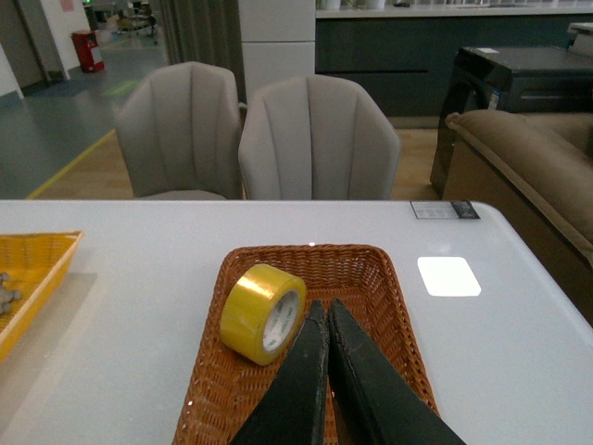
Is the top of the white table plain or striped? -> Plain
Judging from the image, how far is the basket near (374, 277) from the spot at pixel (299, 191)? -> approx. 66.8 centimeters
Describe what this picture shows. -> A dark gripper reaches over a brown tray holding a roll of yellow tape on a white table, with two grey chairs behind it.
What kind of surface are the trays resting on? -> A white tabletop
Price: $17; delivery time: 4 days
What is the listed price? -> 17 dollars
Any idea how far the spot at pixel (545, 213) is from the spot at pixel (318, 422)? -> approx. 121.6 centimeters
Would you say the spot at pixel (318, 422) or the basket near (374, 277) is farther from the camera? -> the basket near (374, 277)
